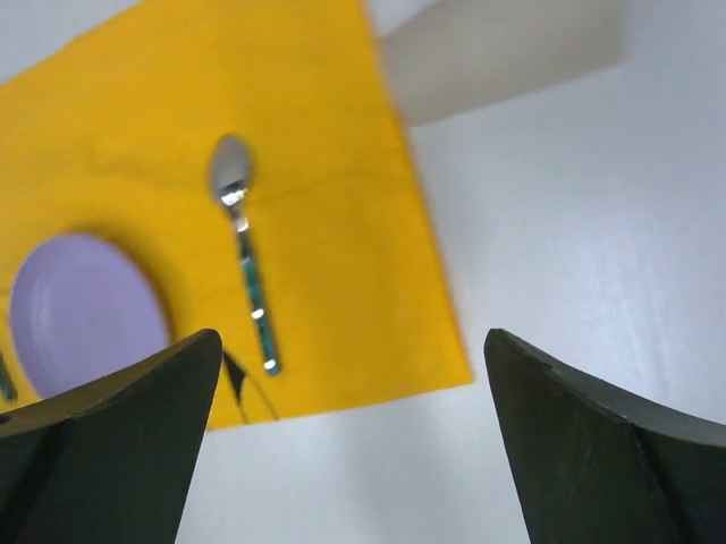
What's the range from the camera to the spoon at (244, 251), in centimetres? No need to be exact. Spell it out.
thirty-eight centimetres

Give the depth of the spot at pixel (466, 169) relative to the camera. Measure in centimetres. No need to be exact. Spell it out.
thirty-two centimetres

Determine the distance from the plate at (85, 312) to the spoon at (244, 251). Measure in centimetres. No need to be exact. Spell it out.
twenty centimetres

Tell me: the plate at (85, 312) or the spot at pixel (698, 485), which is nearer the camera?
the spot at pixel (698, 485)

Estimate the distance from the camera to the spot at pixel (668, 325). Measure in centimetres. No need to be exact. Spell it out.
thirty centimetres

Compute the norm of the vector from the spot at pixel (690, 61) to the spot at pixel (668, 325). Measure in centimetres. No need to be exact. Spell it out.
seventeen centimetres

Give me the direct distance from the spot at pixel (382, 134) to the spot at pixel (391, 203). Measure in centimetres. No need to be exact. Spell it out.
five centimetres

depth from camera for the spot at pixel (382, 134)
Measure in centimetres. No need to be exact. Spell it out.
thirty-four centimetres

